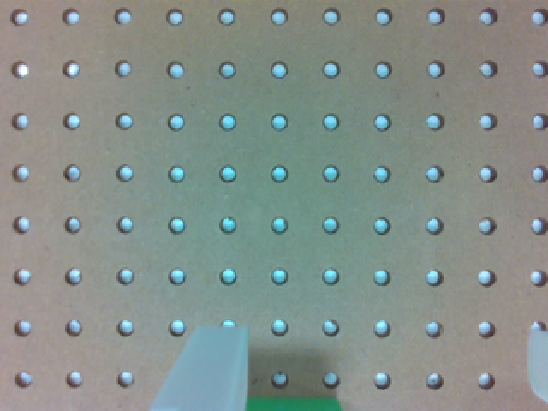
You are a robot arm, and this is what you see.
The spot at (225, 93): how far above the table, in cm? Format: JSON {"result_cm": 0.0}
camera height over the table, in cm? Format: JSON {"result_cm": 24.5}
